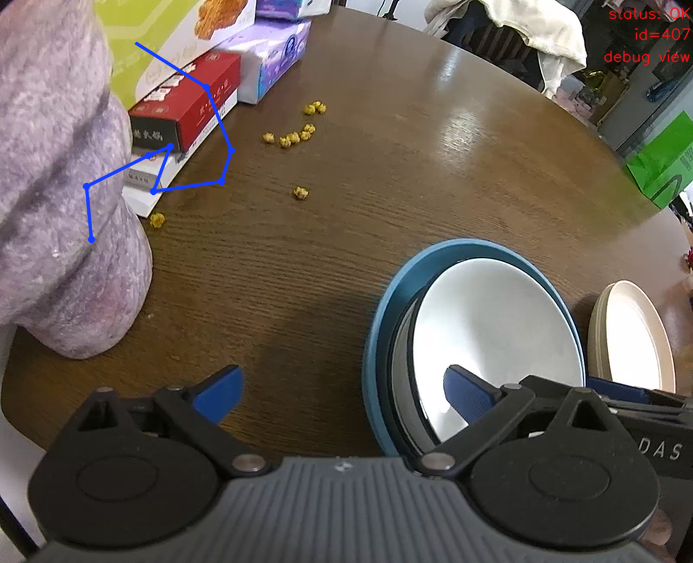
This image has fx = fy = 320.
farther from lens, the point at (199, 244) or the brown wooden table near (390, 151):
brown wooden table near (390, 151)
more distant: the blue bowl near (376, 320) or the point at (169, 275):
point at (169, 275)
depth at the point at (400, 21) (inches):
49
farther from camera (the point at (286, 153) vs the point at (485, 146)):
point at (485, 146)
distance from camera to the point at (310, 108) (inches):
11
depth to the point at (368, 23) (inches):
18
